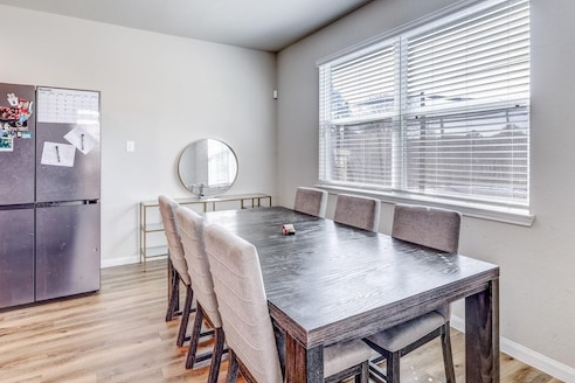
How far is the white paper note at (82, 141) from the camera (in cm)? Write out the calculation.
Opposite edges: (70, 130), (93, 149)
Real span ≈ 25.5 cm
Span in pixels = √((93 - 70)² + (149 - 130)²) = 30 px
Focal length ≈ 350 px
Depth = focal length × real span / span in pixels = 350 × 25.5 / 30 = 297.5 cm
